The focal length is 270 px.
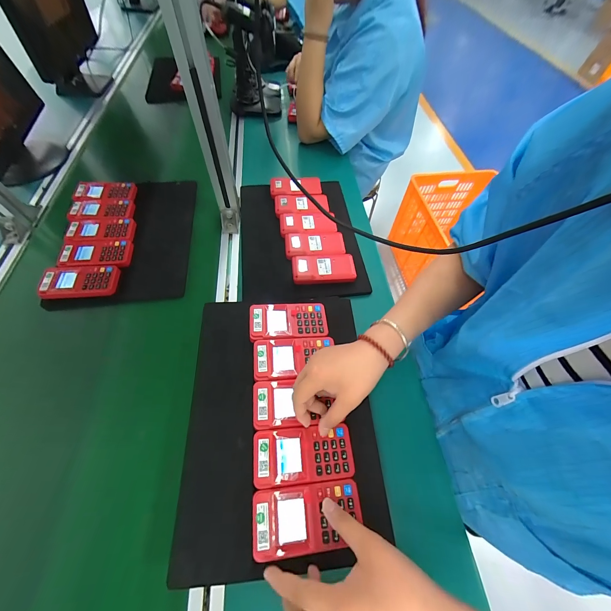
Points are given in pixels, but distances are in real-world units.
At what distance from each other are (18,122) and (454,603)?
1.146 metres

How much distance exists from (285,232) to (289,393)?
0.339 meters

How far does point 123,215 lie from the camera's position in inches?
22.46

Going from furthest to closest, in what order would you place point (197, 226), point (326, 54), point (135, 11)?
point (135, 11)
point (326, 54)
point (197, 226)

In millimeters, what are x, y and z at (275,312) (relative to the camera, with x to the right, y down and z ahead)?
(-48, 12, 426)

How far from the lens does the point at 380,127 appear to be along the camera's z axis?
0.728 m

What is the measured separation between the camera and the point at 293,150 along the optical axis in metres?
0.871

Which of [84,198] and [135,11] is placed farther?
[135,11]

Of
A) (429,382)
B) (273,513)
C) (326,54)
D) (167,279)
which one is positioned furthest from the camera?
(326,54)

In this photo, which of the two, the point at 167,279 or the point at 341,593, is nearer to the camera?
the point at 341,593

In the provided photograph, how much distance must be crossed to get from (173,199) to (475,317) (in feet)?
2.044

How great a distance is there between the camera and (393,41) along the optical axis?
0.568 m

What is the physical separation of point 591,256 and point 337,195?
22.14 inches

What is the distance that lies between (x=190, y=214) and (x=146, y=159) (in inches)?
27.00

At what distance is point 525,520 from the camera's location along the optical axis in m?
0.272

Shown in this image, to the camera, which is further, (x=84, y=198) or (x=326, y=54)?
(x=326, y=54)

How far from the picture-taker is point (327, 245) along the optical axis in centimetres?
55.3

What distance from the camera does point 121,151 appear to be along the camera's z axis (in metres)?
0.971

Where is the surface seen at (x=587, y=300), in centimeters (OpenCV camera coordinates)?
(18.9, -0.3, 17.9)

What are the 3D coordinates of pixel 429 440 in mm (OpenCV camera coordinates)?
(193, 212, 418)

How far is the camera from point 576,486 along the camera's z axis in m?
0.199

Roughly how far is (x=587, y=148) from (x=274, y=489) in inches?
16.19

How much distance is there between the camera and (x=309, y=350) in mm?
400
